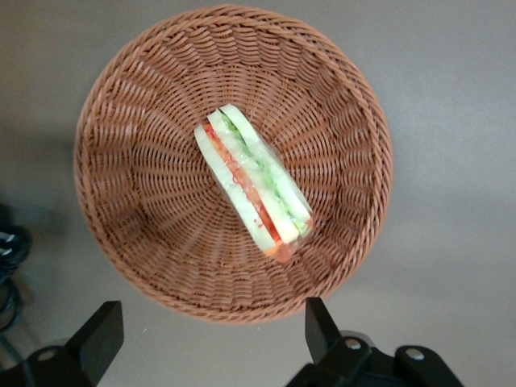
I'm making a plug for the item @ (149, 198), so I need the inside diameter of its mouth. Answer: roughly 0.272 m
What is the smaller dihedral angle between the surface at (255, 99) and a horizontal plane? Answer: roughly 5 degrees
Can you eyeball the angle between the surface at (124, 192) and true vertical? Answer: roughly 29 degrees
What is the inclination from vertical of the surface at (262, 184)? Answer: roughly 48 degrees
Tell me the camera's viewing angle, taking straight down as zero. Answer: roughly 12 degrees
